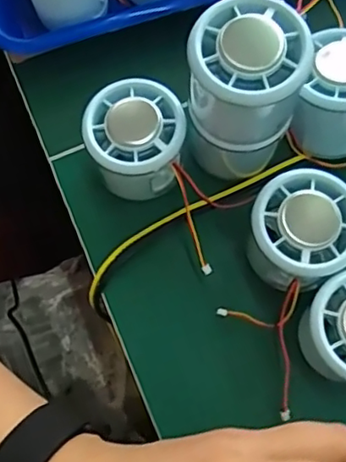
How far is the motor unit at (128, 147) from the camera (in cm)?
34.2
